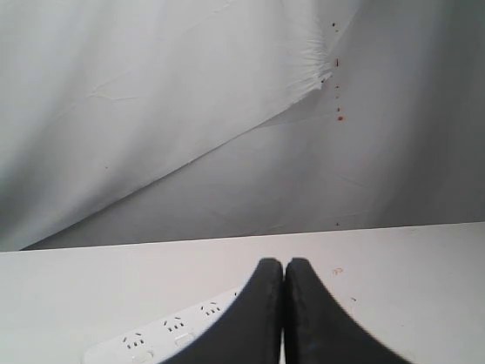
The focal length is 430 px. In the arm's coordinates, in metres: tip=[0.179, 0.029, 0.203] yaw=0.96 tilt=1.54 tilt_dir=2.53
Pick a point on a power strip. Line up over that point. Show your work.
Power strip: pixel (156, 344)
Going straight down, the gripper lands: below the image
Offset right in the image ~ -0.136 m
Offset up in the image ~ 0.239 m
Image right, in the arm's axes = (cos(yaw), sin(yaw)) = (cos(0.96), sin(0.96)) = (0.574, 0.819)
Image up, in the arm's axes = (-sin(yaw), cos(yaw)) = (-0.819, 0.574)
Move = offset right * image right + offset up * image up = -0.136 * (0.574, 0.819) + 0.239 * (-0.819, 0.574) = (-0.274, 0.026) m
Target = tip + move = (0.179, 0.029) + (-0.274, 0.026) = (-0.095, 0.055) m
Distance to move = sqrt((-0.274)**2 + 0.026**2) = 0.275 m
Lined up already (within 0.02 m)? 0.275 >= 0.02, so no
